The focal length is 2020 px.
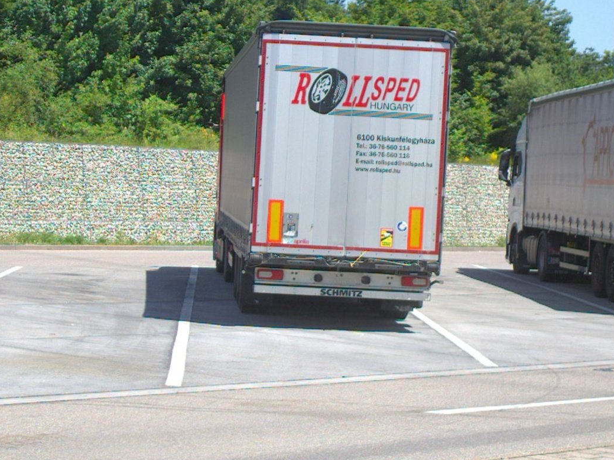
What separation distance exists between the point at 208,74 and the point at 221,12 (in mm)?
1890

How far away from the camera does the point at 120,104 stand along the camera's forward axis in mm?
56286

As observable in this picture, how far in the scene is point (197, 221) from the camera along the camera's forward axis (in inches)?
2174

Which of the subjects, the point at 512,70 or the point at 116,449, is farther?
the point at 512,70

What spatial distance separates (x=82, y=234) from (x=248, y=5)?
1234 centimetres

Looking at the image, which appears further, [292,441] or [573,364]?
[573,364]

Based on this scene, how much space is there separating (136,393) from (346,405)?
85.7 inches

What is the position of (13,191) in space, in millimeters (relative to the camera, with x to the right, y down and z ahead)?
(-7395, -968, 50832)

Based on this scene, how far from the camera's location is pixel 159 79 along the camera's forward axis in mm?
58430

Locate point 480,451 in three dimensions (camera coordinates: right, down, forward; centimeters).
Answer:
(117, 148, 1366)

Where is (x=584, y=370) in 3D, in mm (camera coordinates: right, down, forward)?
(3060, 1548, 22522)

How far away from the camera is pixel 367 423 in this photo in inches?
616

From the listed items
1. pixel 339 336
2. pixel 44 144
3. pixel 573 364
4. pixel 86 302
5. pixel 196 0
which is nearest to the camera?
pixel 573 364

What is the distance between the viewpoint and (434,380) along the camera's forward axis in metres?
20.5

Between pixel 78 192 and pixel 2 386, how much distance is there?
34.4 metres

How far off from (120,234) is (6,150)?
380 centimetres

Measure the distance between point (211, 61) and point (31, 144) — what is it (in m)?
9.50

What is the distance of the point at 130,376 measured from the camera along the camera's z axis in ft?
64.5

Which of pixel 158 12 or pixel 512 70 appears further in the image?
pixel 512 70

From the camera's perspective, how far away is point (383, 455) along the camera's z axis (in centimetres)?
1309

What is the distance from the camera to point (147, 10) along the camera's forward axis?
5771 centimetres

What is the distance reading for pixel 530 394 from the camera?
18.8m

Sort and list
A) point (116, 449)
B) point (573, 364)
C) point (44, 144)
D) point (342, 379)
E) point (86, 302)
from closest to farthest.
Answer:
1. point (116, 449)
2. point (342, 379)
3. point (573, 364)
4. point (86, 302)
5. point (44, 144)
